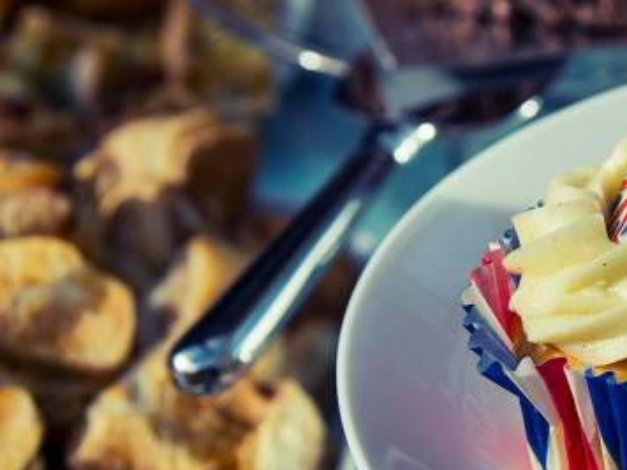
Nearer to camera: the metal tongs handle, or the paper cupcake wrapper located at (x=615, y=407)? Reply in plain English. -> Between the metal tongs handle and the paper cupcake wrapper located at (x=615, y=407), the lens is nearest to the paper cupcake wrapper.
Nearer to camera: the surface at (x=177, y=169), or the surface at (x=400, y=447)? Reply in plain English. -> Between the surface at (x=177, y=169) and the surface at (x=400, y=447), the lens is nearest to the surface at (x=400, y=447).
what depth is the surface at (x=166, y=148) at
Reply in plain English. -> The depth of the surface at (x=166, y=148) is 71.6 centimeters.
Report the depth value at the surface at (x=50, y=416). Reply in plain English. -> The depth of the surface at (x=50, y=416) is 63.2 centimeters.
